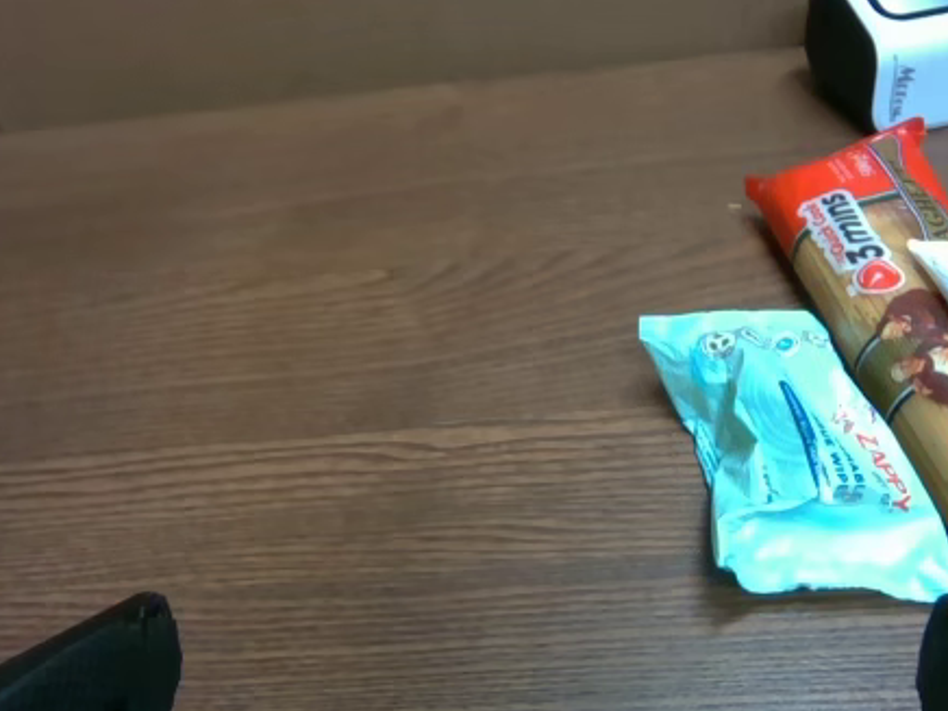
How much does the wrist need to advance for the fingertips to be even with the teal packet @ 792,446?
14.1cm
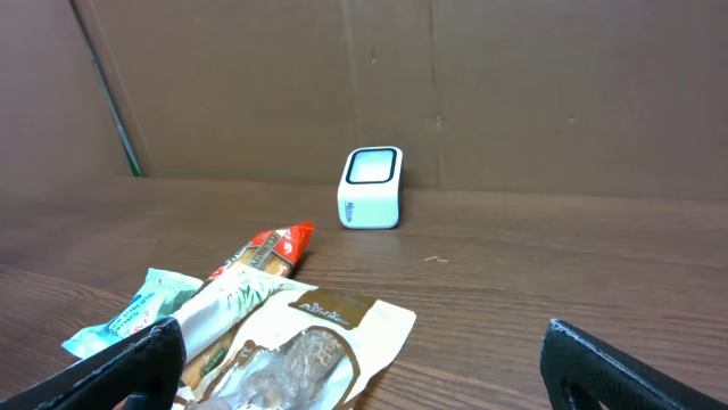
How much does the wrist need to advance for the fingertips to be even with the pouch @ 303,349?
15.9cm
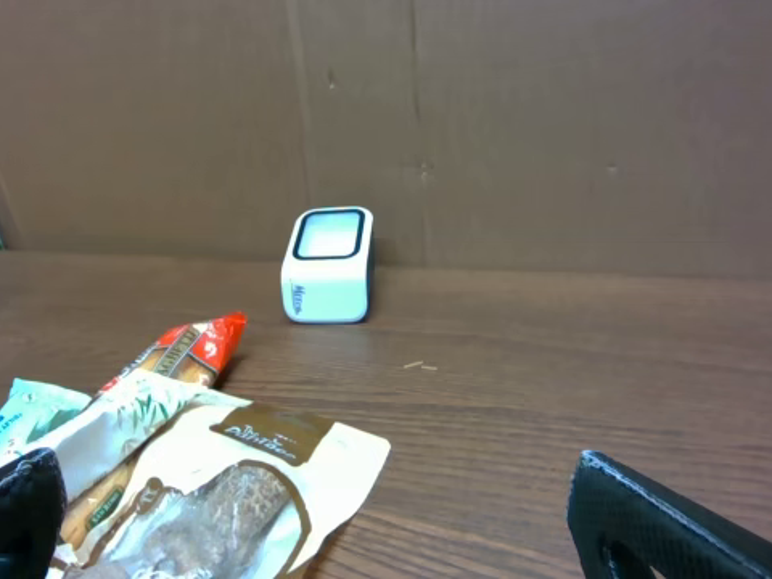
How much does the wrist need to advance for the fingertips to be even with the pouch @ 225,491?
15.9cm
